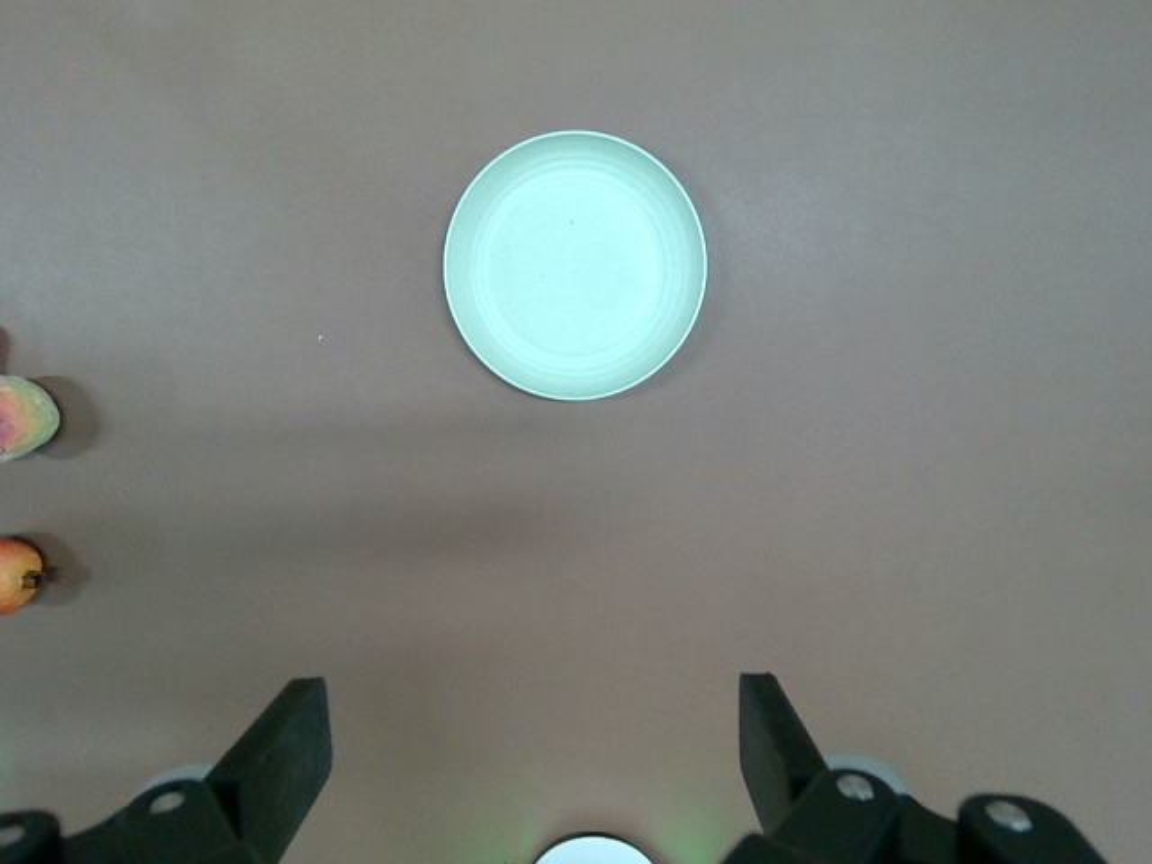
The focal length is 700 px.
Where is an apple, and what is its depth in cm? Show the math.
Location: (22, 566)
Edges: (22, 540), (22, 605)
Span in the image = 605 - 540 = 65 px
True span ≈ 6.1 cm
Distance = focal length * true span / span in the image = 700 * 6.1 / 65 = 65.7 cm
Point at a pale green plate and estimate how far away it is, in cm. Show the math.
Location: (573, 251)
Edges: (576, 132), (576, 398)
Span in the image = 398 - 132 = 266 px
True span ≈ 22.5 cm
Distance = focal length * true span / span in the image = 700 * 22.5 / 266 = 59.2 cm
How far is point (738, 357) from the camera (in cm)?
62.4
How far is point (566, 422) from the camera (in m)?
0.640
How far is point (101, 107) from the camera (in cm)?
60.8
